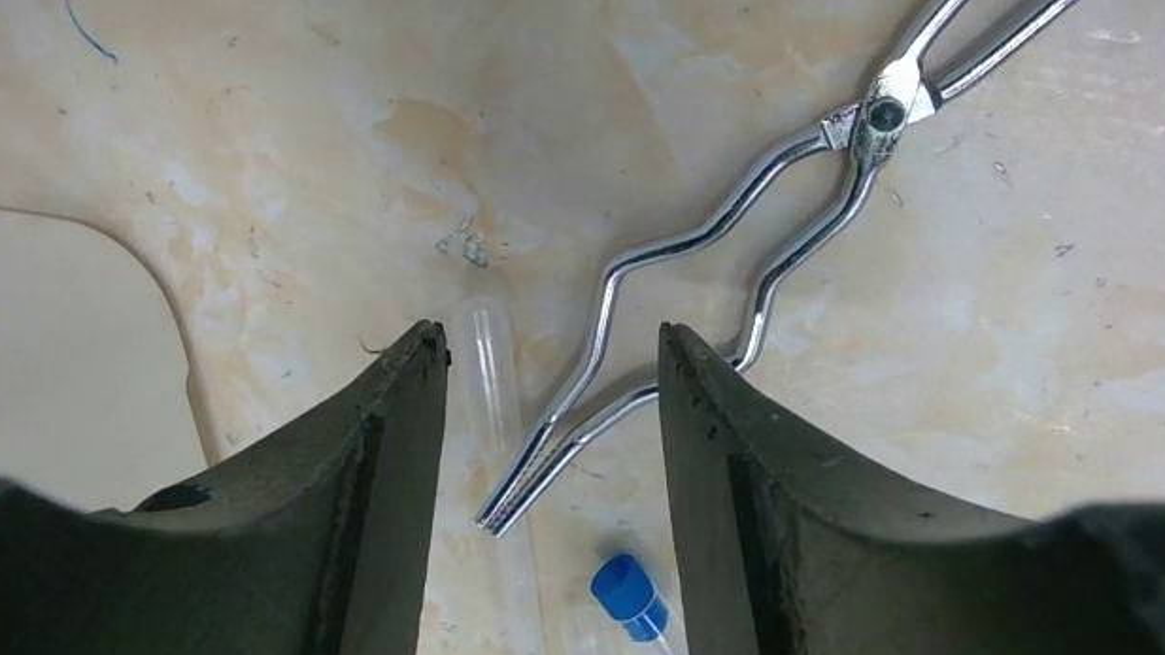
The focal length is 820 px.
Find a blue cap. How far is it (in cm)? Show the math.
Location: (624, 587)
Edges: (602, 565), (663, 630)
Apparent size = √((663 - 602)² + (630 - 565)²) = 89 px
Actual size ≈ 2.0 cm
Distance from the camera = focal length × actual size / apparent size = 820 × 2.0 / 89 = 18.4 cm
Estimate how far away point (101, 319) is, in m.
0.206
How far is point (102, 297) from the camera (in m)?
0.206
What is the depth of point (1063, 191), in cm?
13.8
